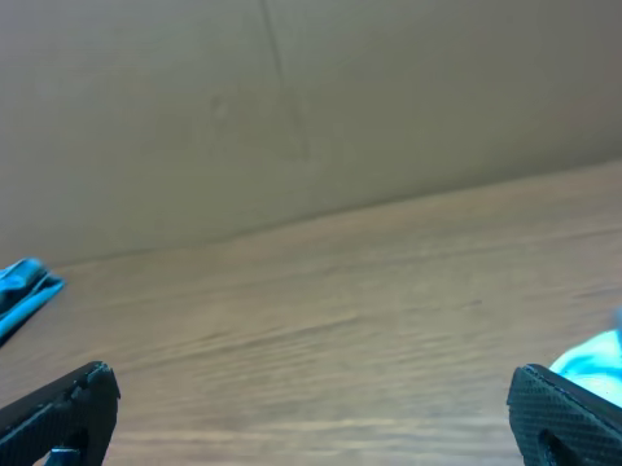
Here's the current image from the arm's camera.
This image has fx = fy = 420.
**gripper right or left of the light blue garment at (601, 361)?**
left

**After the gripper moves 0.09 m in its pointing direction, are the fingertips short of the point level with the light blue garment at (601, 361)? True or false?**
true

